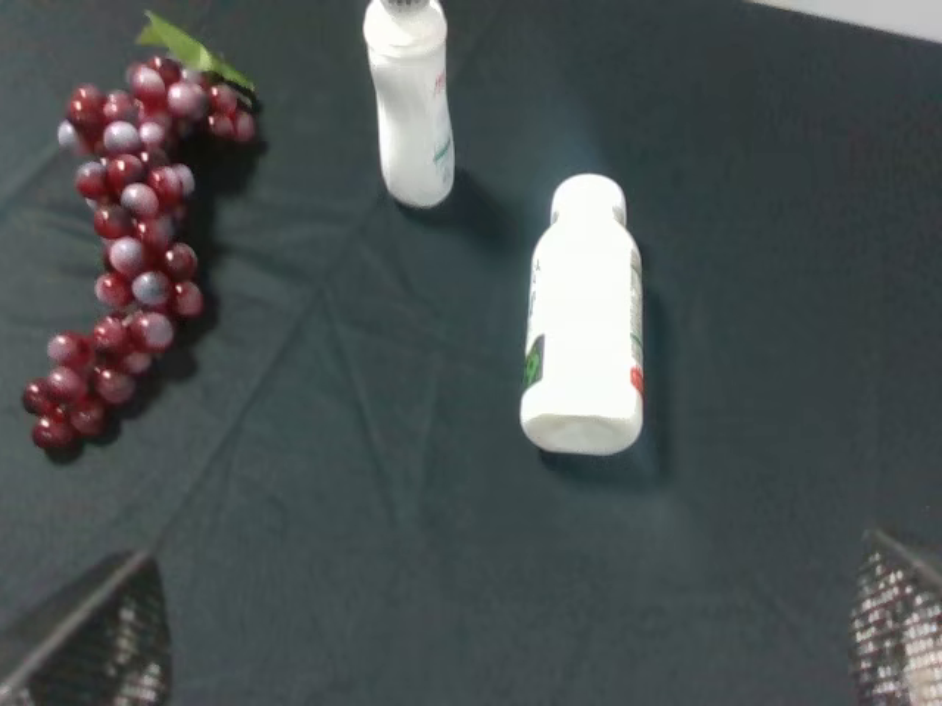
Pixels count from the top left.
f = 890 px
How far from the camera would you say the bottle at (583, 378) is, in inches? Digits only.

16.2

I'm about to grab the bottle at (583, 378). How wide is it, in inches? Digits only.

2.2

